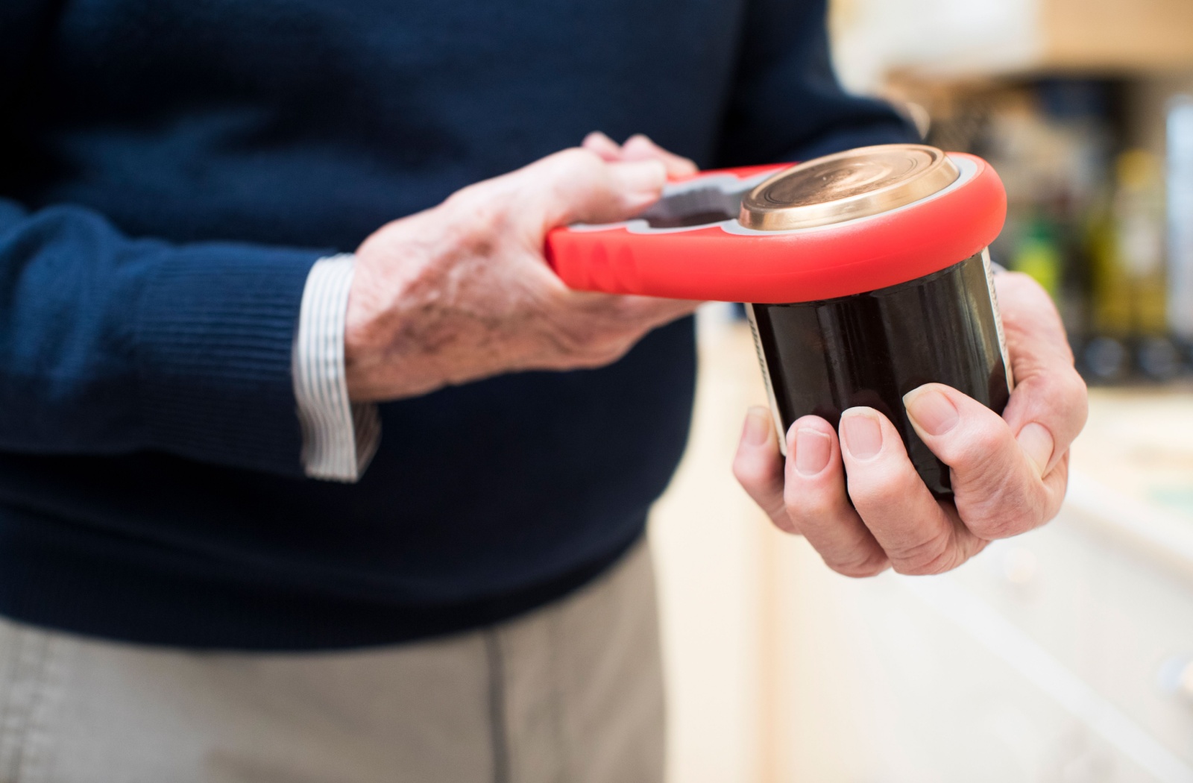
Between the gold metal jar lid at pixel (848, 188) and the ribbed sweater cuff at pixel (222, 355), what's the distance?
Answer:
22.0cm
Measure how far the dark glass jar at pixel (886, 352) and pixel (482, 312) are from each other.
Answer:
14.0cm
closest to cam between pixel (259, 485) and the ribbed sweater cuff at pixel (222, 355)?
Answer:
the ribbed sweater cuff at pixel (222, 355)
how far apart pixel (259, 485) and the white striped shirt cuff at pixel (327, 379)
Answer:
9.3cm
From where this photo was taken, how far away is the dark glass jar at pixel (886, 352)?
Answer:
34.5cm
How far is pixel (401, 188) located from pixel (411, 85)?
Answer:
4.1cm
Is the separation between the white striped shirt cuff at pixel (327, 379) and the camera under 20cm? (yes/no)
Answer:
no
